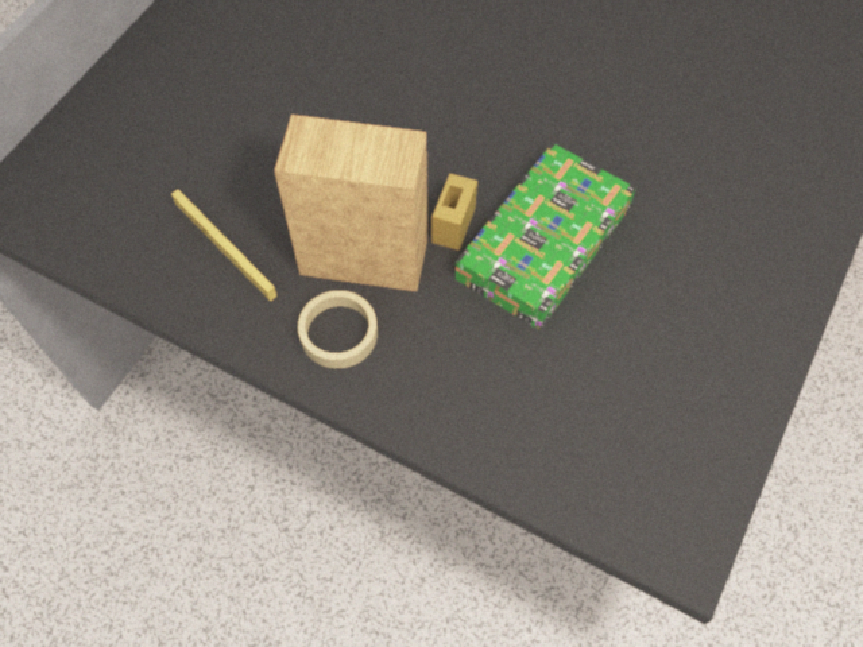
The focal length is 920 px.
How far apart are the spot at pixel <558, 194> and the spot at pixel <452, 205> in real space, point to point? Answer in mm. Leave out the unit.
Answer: 135
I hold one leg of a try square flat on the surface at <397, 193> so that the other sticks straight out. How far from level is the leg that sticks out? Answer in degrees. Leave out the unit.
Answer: 1
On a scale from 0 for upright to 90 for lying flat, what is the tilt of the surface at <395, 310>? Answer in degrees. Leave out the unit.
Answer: 90
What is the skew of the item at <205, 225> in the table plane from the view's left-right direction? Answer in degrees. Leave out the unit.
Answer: 47
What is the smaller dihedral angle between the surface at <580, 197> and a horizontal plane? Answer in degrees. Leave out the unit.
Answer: 0
